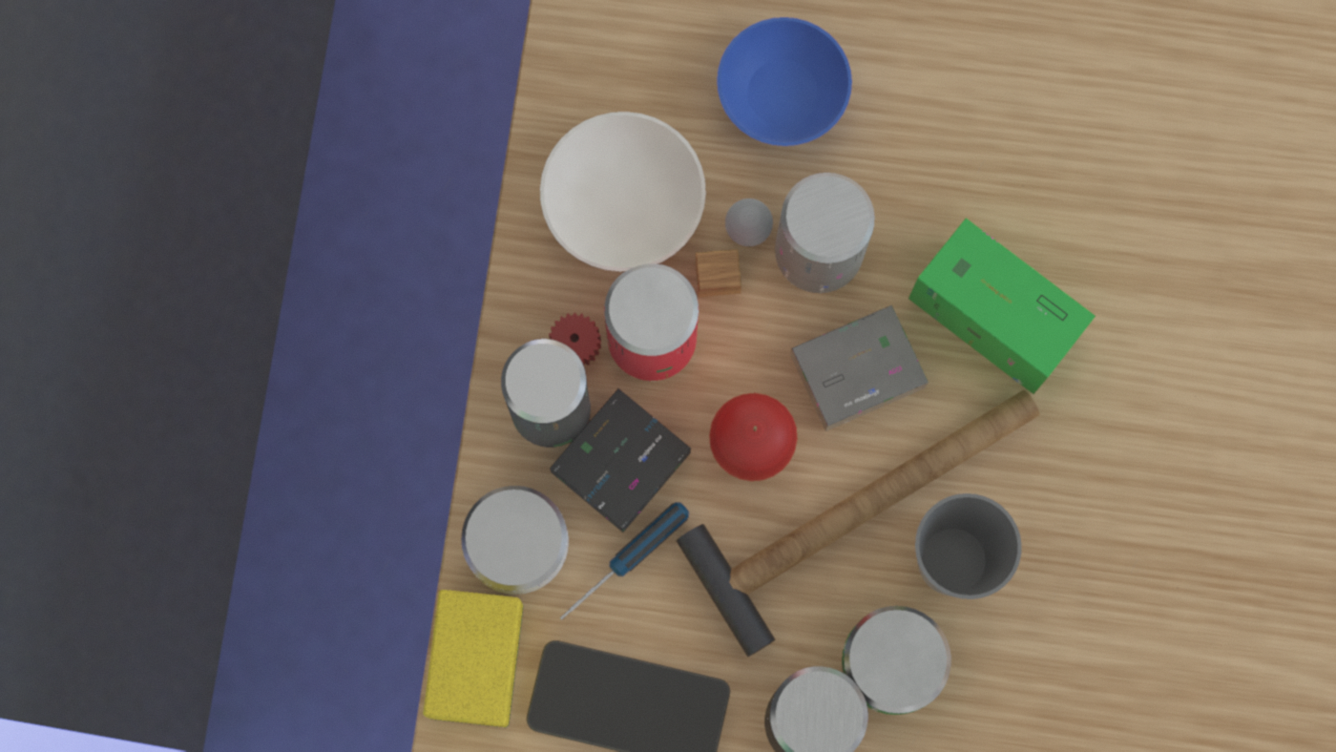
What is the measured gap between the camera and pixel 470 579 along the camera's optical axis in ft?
6.04

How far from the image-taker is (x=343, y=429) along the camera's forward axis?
2825 mm

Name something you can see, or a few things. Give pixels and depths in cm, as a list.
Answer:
- can (897, 659): 179.3 cm
- hammer (837, 521): 182.5 cm

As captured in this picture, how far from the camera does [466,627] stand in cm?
179.2

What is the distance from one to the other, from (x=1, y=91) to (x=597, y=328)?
0.50m

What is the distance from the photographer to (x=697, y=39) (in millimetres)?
1933

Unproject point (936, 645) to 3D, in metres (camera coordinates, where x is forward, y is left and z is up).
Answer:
(1.795, -0.213, -0.214)

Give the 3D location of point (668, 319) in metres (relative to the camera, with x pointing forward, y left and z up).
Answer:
(1.771, 0.000, 0.044)

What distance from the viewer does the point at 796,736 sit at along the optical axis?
5.600 ft

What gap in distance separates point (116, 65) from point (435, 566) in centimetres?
96.8

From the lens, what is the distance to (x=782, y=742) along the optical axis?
170.7 centimetres

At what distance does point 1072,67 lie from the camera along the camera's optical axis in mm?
1928

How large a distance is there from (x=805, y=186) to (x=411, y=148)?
1198 mm

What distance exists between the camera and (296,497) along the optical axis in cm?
280.8

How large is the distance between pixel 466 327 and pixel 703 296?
3.307 feet
